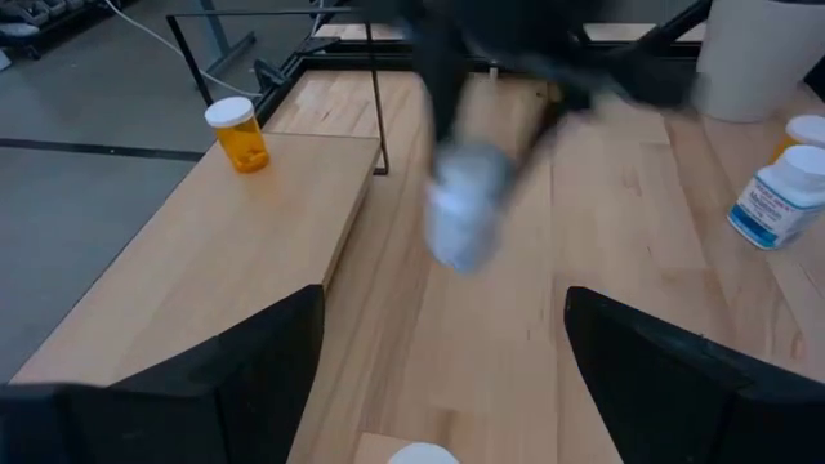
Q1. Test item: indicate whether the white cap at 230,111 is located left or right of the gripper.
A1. left

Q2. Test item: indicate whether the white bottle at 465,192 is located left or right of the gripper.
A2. right

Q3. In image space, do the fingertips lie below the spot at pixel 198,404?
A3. no

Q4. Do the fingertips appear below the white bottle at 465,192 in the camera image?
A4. yes

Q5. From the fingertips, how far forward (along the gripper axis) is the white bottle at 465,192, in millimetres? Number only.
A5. 143

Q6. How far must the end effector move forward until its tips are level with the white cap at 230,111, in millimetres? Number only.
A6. 317

